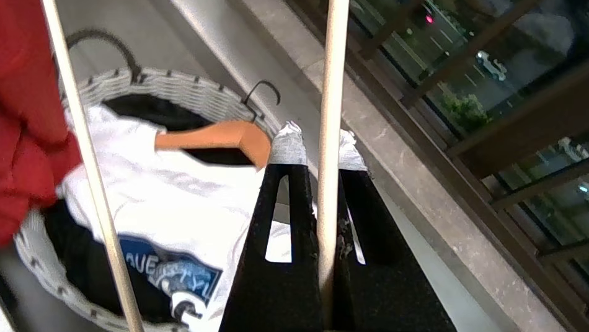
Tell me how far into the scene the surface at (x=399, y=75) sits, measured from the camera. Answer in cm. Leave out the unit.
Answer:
79.3
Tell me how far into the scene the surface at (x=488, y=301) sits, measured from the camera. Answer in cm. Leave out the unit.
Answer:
74.4
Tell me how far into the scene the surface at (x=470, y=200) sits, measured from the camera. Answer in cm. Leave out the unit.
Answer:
76.8
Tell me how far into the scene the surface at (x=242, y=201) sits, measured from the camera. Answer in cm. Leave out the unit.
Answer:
50.3
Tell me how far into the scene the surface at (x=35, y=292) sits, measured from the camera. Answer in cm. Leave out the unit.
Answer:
55.9
